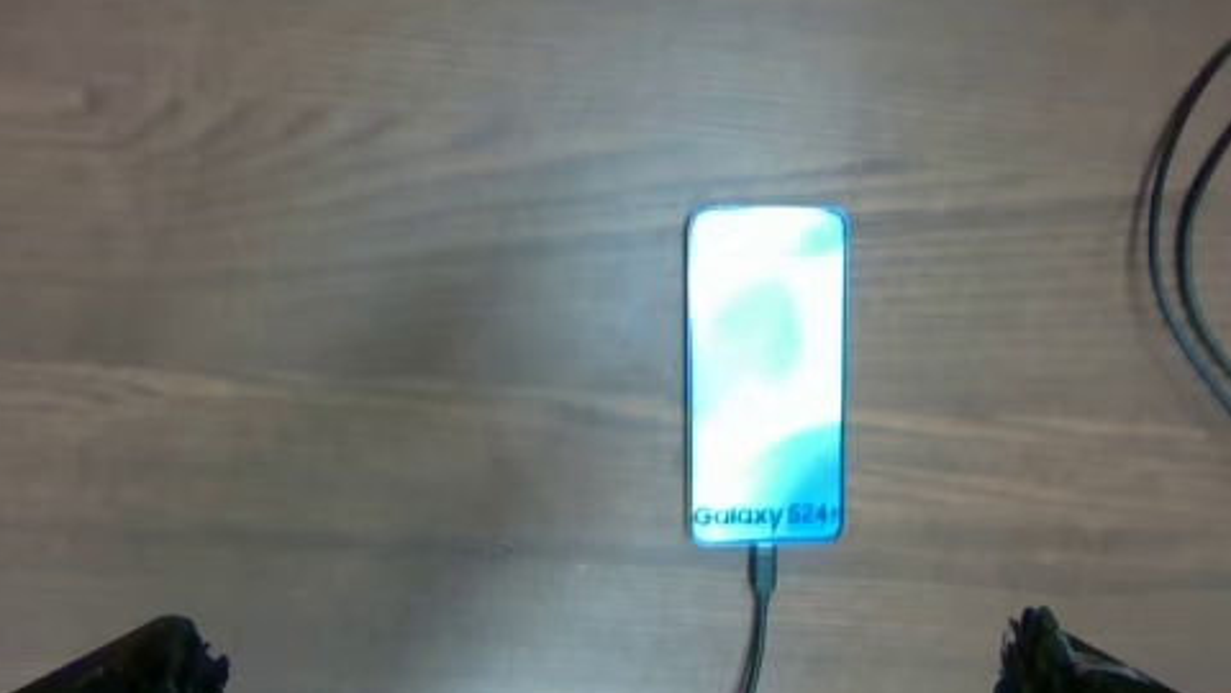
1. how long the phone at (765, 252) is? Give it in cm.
~15.9 cm
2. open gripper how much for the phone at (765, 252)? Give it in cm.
~7.5 cm
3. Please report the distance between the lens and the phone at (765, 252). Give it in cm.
~39.0 cm
